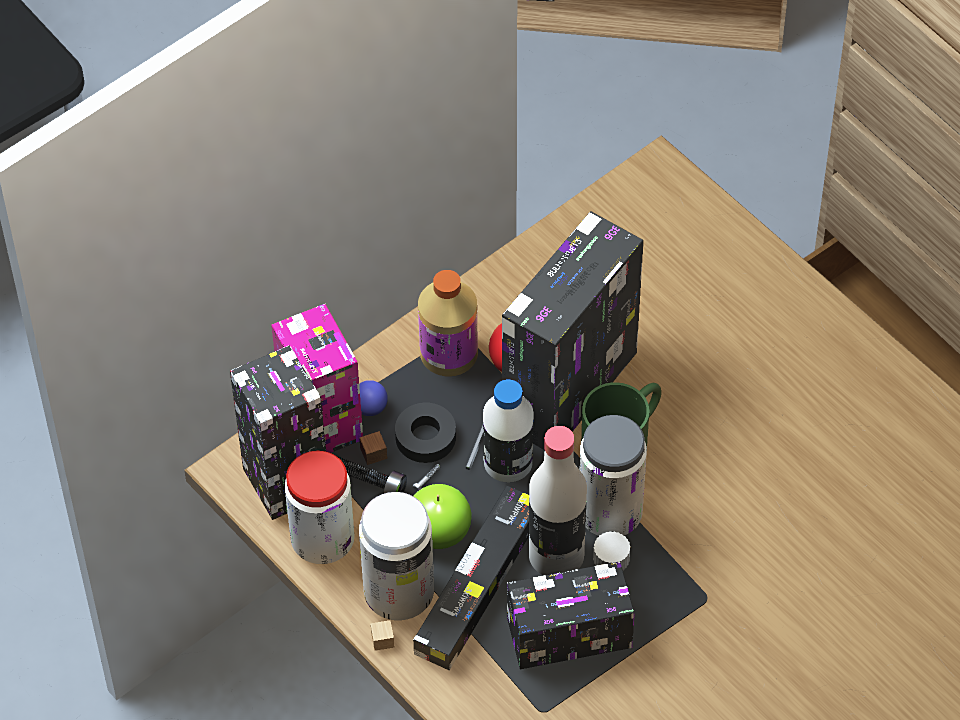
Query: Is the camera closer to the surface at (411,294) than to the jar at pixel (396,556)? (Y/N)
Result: N.
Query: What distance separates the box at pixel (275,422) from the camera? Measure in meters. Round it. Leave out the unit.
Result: 3.2
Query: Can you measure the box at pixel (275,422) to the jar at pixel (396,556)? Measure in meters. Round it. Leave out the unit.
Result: 0.2
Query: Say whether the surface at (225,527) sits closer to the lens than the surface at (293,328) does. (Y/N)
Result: N.
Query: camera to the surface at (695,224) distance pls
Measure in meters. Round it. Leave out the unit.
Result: 3.6
